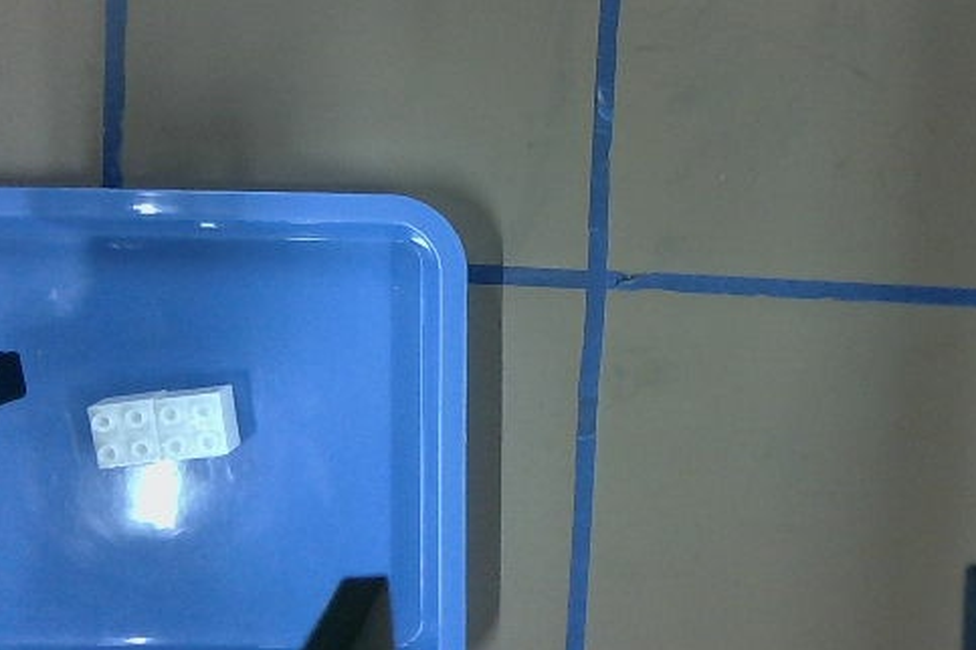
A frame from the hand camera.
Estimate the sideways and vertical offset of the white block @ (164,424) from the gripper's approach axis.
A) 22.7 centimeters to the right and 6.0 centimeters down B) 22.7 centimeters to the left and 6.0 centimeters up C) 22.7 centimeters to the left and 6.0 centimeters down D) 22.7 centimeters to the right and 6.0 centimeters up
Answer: C
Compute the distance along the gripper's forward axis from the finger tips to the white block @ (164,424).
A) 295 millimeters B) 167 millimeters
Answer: A
